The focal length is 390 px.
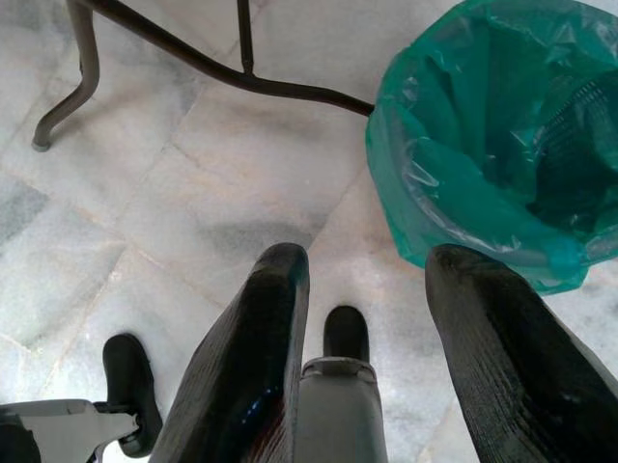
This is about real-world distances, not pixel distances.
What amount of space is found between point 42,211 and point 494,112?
2.492 ft

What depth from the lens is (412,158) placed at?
0.381 m

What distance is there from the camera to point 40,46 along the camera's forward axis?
2.479 feet

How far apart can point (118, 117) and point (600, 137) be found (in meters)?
0.743

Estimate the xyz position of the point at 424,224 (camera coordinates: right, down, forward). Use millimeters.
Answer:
(114, -4, 386)

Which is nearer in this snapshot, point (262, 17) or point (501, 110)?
point (501, 110)

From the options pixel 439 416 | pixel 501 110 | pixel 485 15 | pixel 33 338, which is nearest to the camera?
pixel 485 15

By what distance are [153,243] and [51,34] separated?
0.475 metres

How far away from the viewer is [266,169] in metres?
0.678

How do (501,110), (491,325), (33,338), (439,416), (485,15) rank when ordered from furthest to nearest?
(33,338) > (439,416) > (501,110) > (485,15) > (491,325)

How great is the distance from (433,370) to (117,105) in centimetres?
72.1

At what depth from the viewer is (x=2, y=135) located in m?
0.736

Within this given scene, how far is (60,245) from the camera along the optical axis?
27.28 inches

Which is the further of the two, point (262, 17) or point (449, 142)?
point (262, 17)

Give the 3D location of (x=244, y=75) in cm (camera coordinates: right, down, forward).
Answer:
(-9.1, -21.4, 54.5)

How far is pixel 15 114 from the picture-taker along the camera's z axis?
740 millimetres

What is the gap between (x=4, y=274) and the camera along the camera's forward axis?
69.6 cm

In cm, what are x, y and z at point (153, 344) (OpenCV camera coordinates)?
(-26.2, 19.6, 65.1)

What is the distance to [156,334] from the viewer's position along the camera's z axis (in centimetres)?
65.3

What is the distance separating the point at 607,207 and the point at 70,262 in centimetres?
79.0

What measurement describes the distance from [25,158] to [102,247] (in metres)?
0.238

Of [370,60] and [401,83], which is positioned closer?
[401,83]

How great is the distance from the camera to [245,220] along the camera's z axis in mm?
669
